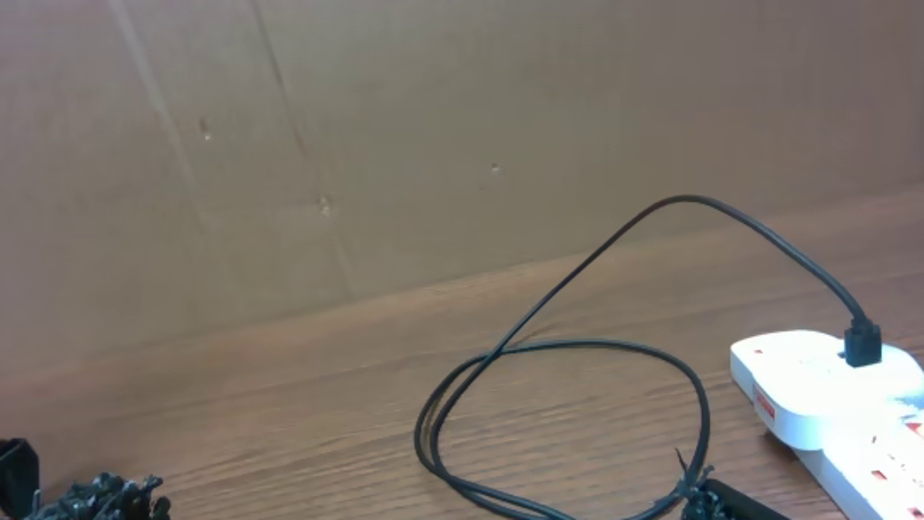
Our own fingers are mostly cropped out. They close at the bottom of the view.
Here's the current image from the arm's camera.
* **end effector lateral offset to the black plug:** right 21.2 cm
* **forward reach from the jaw tips to the black plug:** 16.2 cm
